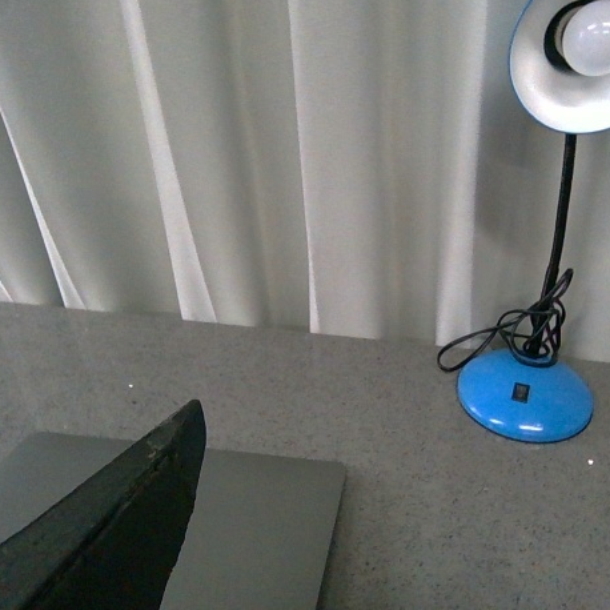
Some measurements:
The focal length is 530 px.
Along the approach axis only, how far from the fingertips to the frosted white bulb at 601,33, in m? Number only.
0.323
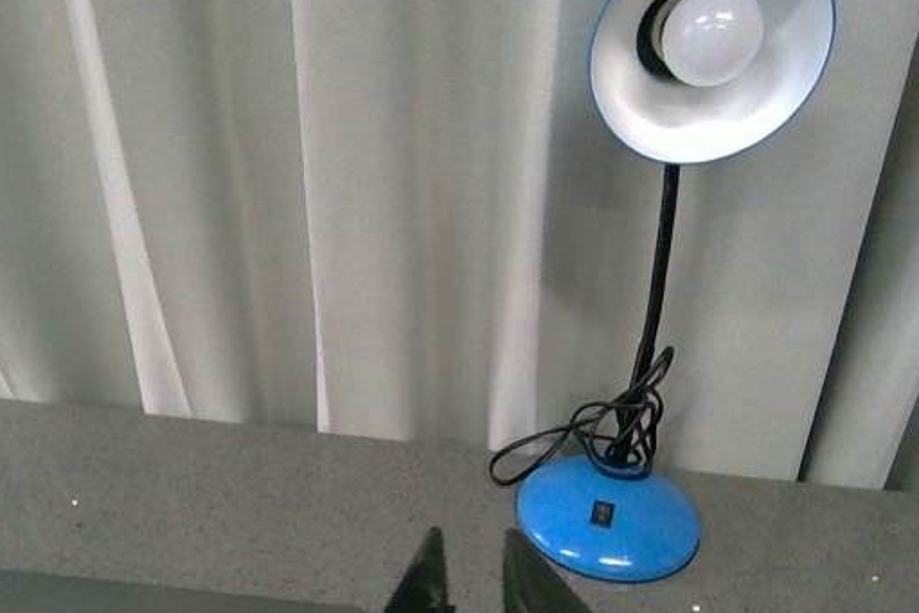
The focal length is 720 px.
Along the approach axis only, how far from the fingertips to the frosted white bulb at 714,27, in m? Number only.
0.321
